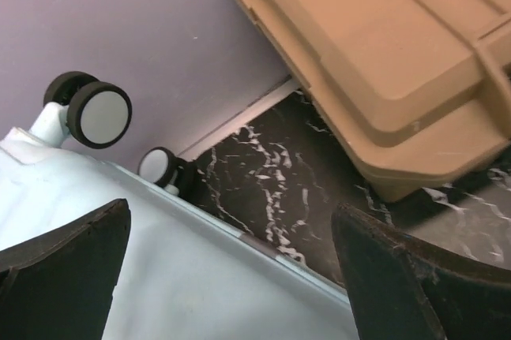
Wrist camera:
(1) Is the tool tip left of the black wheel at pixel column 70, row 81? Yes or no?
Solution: No
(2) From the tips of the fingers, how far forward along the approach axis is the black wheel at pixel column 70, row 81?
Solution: About 0.149 m
